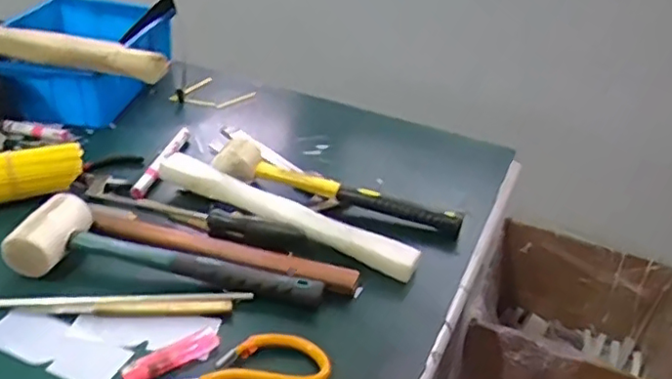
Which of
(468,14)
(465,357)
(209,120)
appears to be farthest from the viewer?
(468,14)

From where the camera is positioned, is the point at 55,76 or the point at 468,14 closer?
the point at 55,76

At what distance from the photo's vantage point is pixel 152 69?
2.413 ft

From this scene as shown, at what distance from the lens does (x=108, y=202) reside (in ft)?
2.166

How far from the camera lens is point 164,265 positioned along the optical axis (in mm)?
567

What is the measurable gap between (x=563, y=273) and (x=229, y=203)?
89.4cm

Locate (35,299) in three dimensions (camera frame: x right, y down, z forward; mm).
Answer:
(-262, 96, 534)

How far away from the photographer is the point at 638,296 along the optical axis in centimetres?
126.5

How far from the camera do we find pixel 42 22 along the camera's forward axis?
39.60 inches

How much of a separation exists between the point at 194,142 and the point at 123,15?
0.329 meters

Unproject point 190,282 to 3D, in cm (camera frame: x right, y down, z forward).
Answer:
(-13.2, 8.5, 55.8)

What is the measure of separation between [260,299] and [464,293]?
20.1cm

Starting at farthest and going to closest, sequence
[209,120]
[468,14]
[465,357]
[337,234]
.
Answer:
[468,14] → [465,357] → [209,120] → [337,234]

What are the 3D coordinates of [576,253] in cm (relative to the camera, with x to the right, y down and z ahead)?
(49.6, 13.2, 126.3)

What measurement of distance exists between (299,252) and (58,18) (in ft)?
2.174

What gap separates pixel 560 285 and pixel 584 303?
7.3 centimetres

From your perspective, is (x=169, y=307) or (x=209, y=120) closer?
(x=169, y=307)

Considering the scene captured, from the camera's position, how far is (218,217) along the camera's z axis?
2.062 feet

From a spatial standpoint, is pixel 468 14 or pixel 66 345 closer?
pixel 66 345

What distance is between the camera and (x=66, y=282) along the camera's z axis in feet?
1.843

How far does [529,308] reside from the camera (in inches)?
56.44

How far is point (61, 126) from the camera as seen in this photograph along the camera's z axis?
795mm

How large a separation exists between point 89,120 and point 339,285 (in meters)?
0.438
